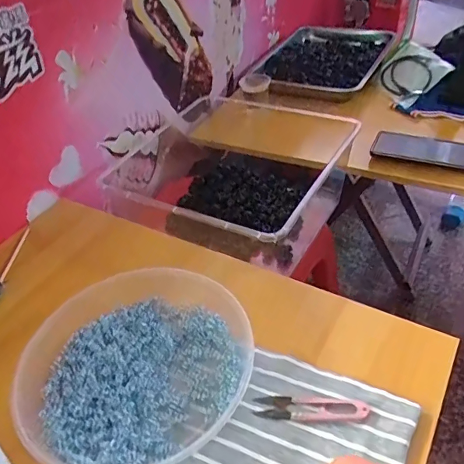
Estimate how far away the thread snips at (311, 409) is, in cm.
41.3
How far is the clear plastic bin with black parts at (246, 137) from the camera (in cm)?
83.5
